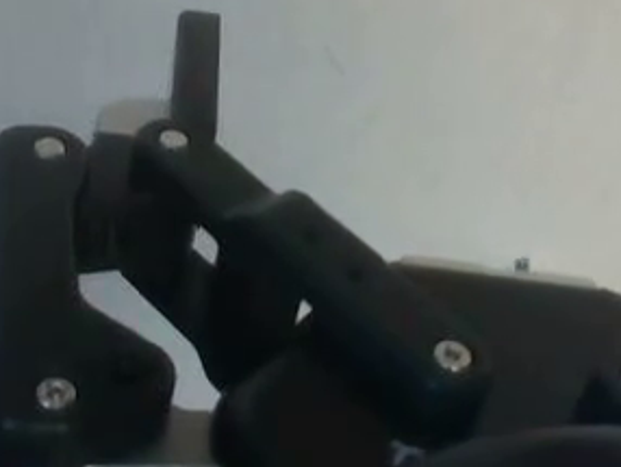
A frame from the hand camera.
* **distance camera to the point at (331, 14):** 41cm
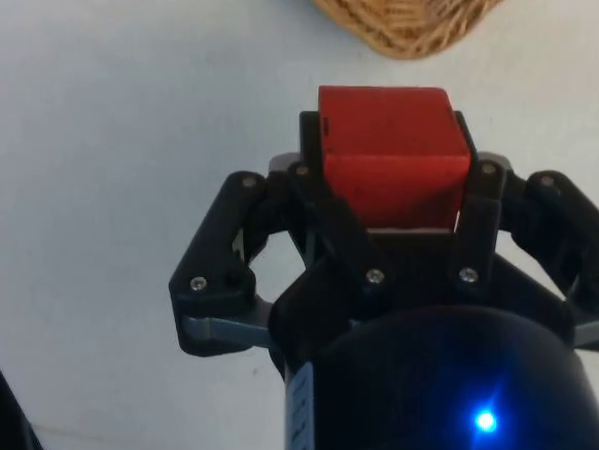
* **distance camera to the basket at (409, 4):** 34cm
